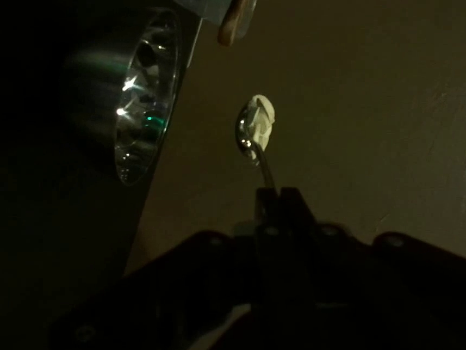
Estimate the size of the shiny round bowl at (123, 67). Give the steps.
Real size ≈ 9.7 cm
Edges: (105, 169), (131, 13)
Size in pixels = sqrt((131 - 105)^2 + (169 - 13)^2) = 158 px
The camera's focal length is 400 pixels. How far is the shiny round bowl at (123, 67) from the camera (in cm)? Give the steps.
Depth = focal length * real size / size in pixels = 400 * 9.7 / 158 = 24.6 cm
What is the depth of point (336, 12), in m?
0.592
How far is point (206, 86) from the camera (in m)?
0.604
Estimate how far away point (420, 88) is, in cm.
57.0
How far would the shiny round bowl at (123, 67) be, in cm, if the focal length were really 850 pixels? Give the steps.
Depth = focal length * real size / size in pixels = 850 * 9.7 / 158 = 52.2 cm
